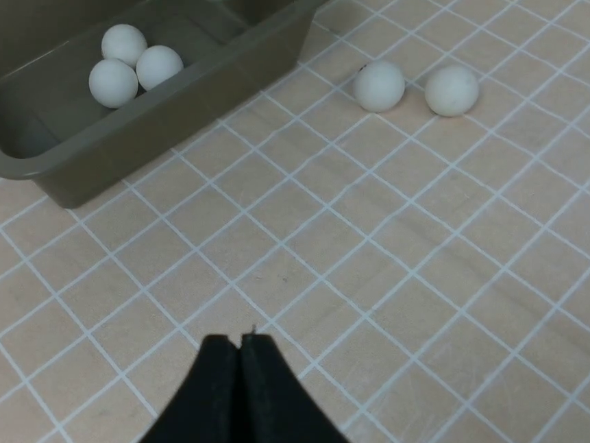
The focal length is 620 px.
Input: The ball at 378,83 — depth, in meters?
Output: About 0.482 meters
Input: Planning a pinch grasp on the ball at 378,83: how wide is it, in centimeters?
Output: About 4.0 centimeters
